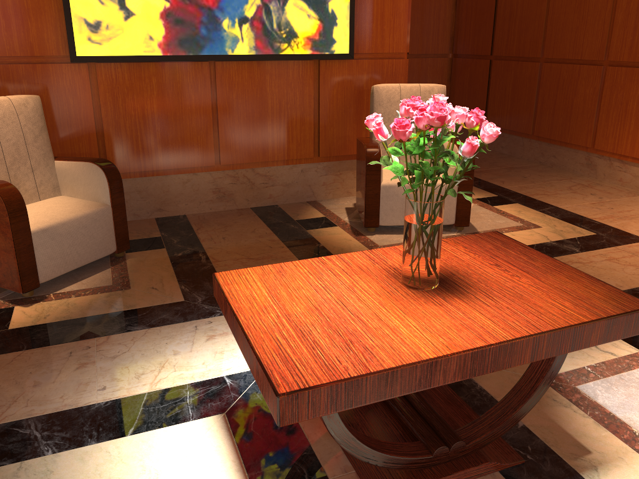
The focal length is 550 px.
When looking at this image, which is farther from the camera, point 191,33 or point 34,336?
point 191,33

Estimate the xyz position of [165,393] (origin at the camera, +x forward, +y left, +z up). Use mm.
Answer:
(2091, 582, -668)

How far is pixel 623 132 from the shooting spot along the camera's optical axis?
4908 millimetres

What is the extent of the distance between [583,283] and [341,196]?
299 cm

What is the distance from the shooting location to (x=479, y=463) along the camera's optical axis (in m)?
1.69

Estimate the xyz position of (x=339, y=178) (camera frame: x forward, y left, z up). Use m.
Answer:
(4.61, -0.17, 0.32)

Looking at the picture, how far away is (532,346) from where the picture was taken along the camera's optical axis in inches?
57.9

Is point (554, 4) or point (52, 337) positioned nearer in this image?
point (52, 337)

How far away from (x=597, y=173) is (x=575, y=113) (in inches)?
24.4

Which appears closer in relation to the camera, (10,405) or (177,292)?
(10,405)

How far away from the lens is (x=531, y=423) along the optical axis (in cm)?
194

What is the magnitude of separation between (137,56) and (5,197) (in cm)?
143

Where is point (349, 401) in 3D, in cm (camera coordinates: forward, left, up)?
(129, -7, -43)

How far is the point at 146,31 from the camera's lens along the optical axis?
3.66 meters

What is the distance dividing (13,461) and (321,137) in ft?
10.3

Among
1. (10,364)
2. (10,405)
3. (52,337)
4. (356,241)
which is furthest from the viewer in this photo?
(356,241)

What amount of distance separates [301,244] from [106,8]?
1.96 m

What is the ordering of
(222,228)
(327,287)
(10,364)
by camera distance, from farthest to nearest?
(222,228)
(10,364)
(327,287)

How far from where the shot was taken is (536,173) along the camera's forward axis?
551cm

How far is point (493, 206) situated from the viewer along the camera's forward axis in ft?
14.5

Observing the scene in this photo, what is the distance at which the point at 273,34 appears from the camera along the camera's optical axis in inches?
156

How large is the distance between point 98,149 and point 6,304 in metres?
1.38

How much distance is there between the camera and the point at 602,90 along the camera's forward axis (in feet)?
16.7
